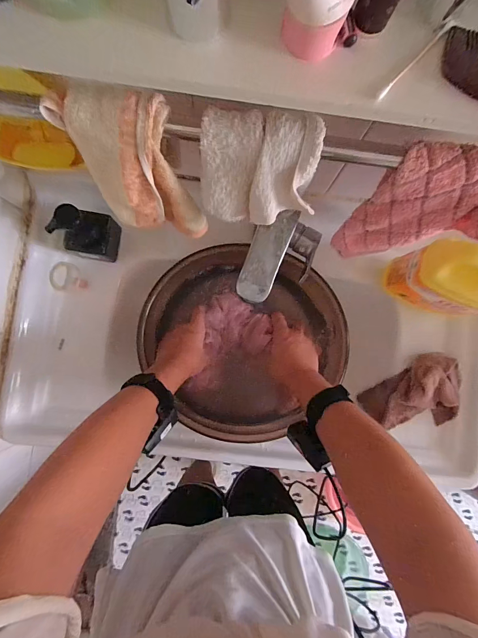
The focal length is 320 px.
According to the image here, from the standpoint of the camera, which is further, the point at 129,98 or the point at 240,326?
the point at 240,326

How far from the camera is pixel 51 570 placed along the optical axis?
0.250 metres

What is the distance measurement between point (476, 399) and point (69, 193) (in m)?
0.783

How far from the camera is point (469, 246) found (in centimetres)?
38.2

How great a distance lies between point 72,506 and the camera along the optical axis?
278 mm

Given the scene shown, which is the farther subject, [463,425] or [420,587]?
[463,425]

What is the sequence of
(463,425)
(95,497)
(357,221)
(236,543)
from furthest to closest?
(463,425), (236,543), (357,221), (95,497)

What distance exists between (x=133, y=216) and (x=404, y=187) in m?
0.294

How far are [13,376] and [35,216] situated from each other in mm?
265

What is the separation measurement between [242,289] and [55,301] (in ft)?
1.221

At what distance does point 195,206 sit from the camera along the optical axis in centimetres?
38.4

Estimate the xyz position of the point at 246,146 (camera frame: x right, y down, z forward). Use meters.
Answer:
(0.006, -0.146, 0.274)

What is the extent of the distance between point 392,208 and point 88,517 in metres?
0.411

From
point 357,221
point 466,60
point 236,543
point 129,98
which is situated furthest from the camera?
point 236,543

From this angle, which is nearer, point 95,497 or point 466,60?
point 466,60

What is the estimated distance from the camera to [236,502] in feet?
2.487

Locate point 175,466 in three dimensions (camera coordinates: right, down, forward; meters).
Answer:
(-0.241, 0.562, 1.235)

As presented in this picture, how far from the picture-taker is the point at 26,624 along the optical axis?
201mm

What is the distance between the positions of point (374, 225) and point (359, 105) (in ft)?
0.602

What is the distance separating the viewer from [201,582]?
435mm

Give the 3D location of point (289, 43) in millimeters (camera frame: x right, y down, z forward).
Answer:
(32, -176, 207)

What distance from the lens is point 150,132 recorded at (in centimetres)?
26.5

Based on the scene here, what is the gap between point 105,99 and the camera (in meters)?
0.254
